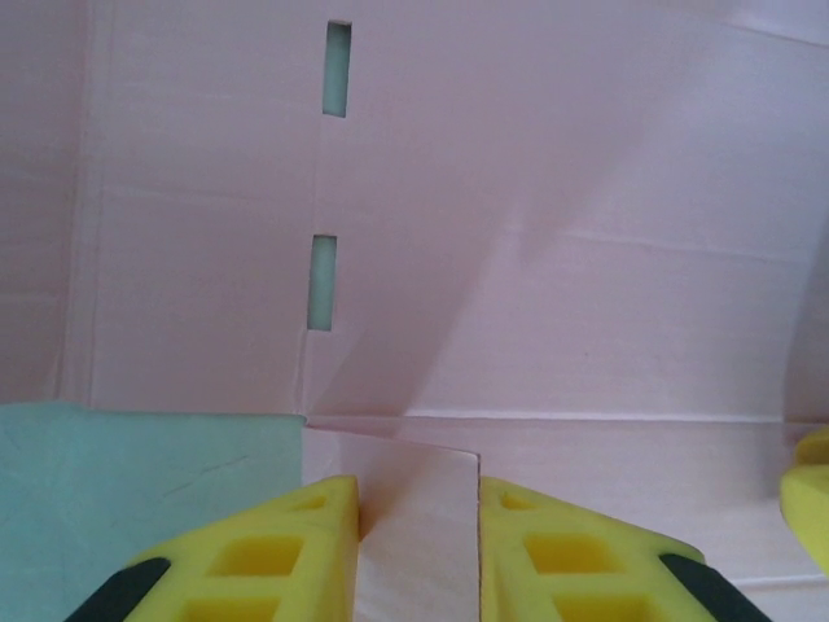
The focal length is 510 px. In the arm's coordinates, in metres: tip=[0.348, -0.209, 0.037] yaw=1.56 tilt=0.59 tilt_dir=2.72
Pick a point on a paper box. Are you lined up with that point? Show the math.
Paper box: pixel (567, 195)
Spot straight below the gripper: (411, 505)
Offset right in the picture ≈ 0.043 m
Offset up in the picture ≈ 0.064 m
Picture right, in the arm's axes = (cos(yaw), sin(yaw)) = (cos(1.56), sin(1.56)) = (0.011, 1.000)
Picture up, in the arm's axes = (-sin(yaw), cos(yaw)) = (-1.000, 0.011)
Move = offset right · picture right + offset up · picture up = 0.043 · (0.011, 1.000) + 0.064 · (-1.000, 0.011) = (-0.064, 0.044) m
Target = tip + move = (0.348, -0.209) + (-0.064, 0.044) = (0.284, -0.165) m
Distance to move = √((-0.064)² + 0.044²) = 0.078 m
Lined up (within 0.02 m)? 0.078 ≥ 0.02, so no
